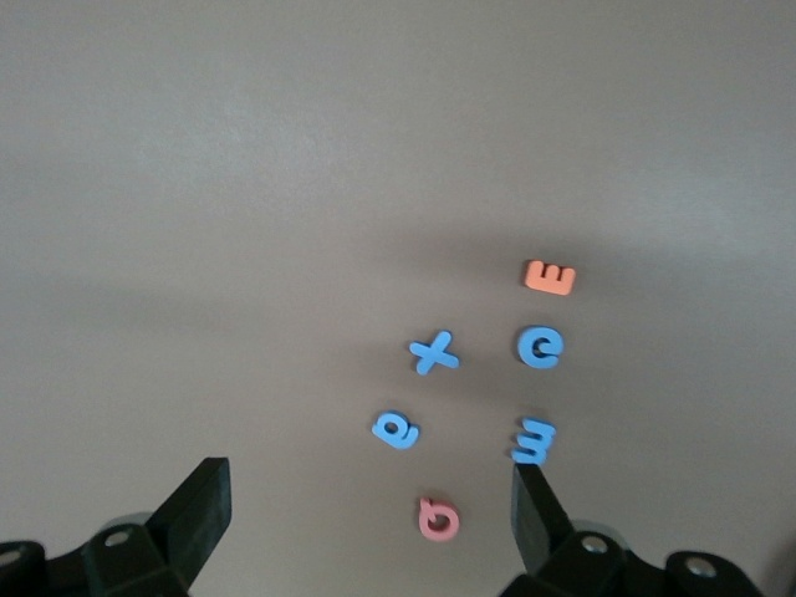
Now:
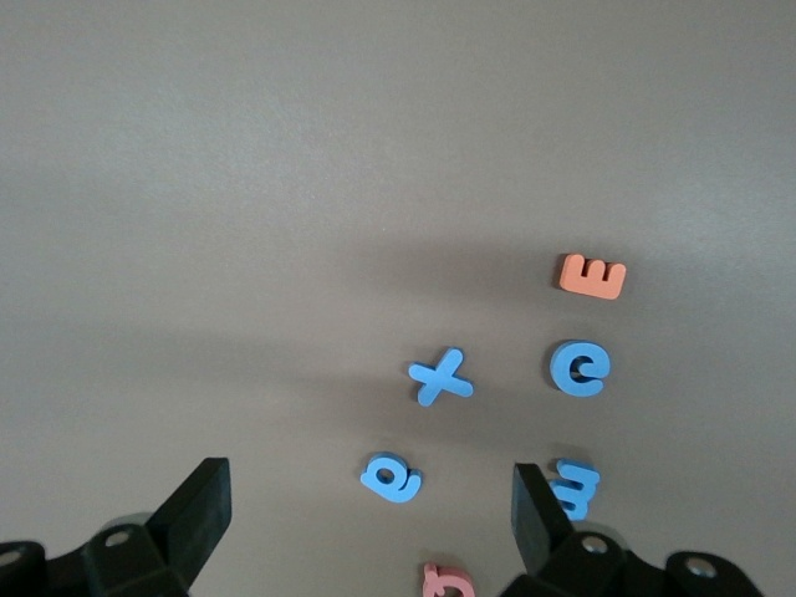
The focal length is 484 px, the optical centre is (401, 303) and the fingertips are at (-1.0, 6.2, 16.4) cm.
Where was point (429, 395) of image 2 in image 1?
[425, 366]
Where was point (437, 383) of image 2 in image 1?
[431, 357]
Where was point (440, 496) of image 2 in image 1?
[434, 445]
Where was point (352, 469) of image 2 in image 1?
[365, 422]
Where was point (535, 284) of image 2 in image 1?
[506, 281]
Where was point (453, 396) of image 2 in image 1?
[443, 367]
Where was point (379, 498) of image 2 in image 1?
[387, 445]
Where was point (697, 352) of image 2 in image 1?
[630, 336]
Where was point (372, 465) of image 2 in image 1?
[381, 420]
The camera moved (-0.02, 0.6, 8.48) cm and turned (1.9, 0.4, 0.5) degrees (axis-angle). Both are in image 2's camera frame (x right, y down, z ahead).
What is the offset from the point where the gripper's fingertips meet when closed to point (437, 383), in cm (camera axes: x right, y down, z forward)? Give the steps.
Same point in image 1: (431, 357)
Lens distortion: small, but the shift is too small to rely on once the turn is undone
Depth ≈ 27.5 cm
Right of the camera = (x − centre x) × depth ÷ focal length = (437 − 401) × 27.5 ÷ 484 = 2.0 cm
Down from the camera = (y − centre y) × depth ÷ focal length = (383 − 303) × 27.5 ÷ 484 = 4.5 cm
Offset = (right, down, depth) − fingertips = (2.0, 4.5, 27.5) − (-1.0, 6.2, 16.4) = (3.0, -1.7, 11.1) cm
Between the fingers? no
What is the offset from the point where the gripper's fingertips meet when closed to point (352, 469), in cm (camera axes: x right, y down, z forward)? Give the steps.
Same point in image 1: (365, 422)
Lens distortion: small
Corrected for the turn = (365, 422) rotated by (-1.9, -0.4, -0.5) degrees = (362, 440)
Parallax in y = 440 − 469 = -29 px
Pixels from centre = 440 − 303 = 137 px
Depth = (focal length × move down − pixels from centre × move ahead) ÷ parallax = (484 × 0.6 − 137 × 8.48) ÷ (-29) = (290.4 − 1161.76) ÷ (-29) = -871.36 ÷ (-29) = 30.0 cm
Right of the camera = (x − centre x) × depth ÷ focal length = (352 − 401) × 30.0 ÷ 484 = -3.0 cm
Down from the camera = (y − centre y) × depth ÷ focal length = (469 − 303) × 30.0 ÷ 484 = 10.3 cm
Offset = (right, down, depth) − fingertips = (-3.0, 10.3, 30.0) − (-1.0, 6.2, 16.4) = (-2.0, 4.1, 13.6) cm
Between the fingers? no
